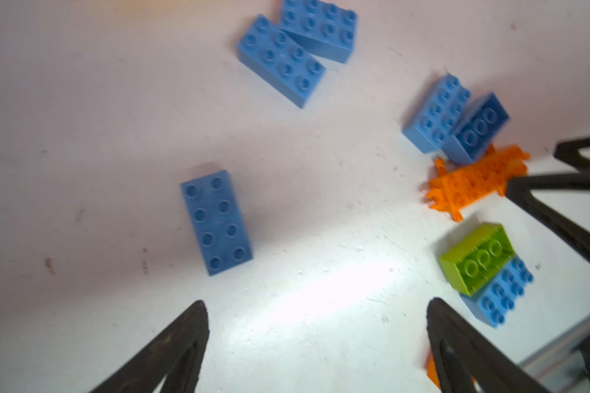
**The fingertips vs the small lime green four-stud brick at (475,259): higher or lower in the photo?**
lower

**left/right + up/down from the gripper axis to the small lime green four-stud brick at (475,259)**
right by 148 mm, then down by 62 mm

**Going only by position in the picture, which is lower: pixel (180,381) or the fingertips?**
pixel (180,381)

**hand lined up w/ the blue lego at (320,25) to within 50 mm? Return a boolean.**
false

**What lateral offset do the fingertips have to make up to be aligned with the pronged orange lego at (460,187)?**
right by 134 mm

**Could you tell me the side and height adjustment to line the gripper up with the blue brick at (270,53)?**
left by 33 mm, then up by 94 mm

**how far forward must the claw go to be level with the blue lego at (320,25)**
155 mm

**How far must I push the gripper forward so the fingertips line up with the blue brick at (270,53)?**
133 mm

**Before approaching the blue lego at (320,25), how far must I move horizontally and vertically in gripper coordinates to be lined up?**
right by 5 mm, then up by 114 mm

